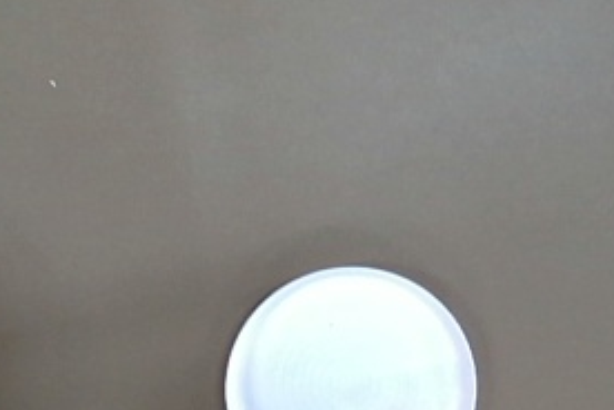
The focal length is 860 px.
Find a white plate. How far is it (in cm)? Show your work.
Pixel: (354, 350)
Opposite edges: (225, 388), (474, 388)
Size in the image = 474 − 225 = 249 px
Actual size ≈ 18.5 cm
Depth = focal length × actual size / size in the image = 860 × 18.5 / 249 = 63.9 cm
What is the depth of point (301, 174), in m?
0.625
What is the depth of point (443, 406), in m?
0.652
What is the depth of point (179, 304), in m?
0.641
